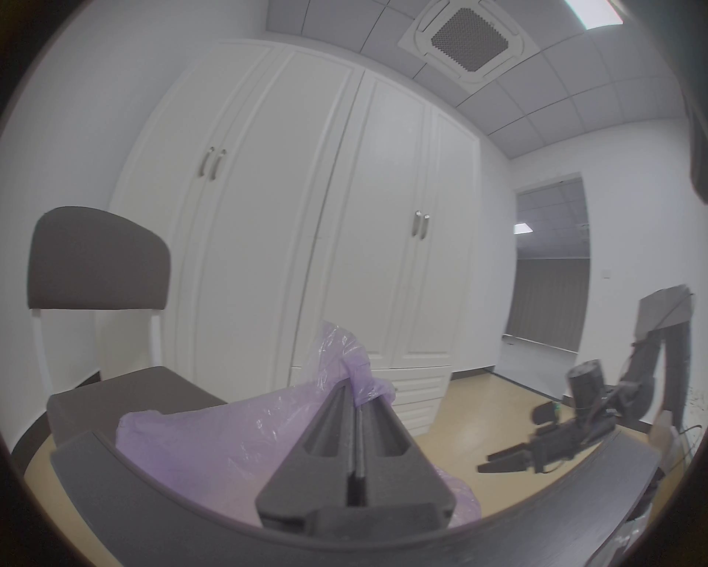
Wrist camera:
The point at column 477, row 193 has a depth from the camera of 87.3 centimeters.
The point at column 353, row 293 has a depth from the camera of 66.8 centimeters.
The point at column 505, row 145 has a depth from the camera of 177.7 centimeters.
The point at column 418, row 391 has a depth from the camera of 81.1 centimeters.
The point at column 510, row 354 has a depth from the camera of 314.0 centimeters.
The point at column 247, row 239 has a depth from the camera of 53.3 centimeters.
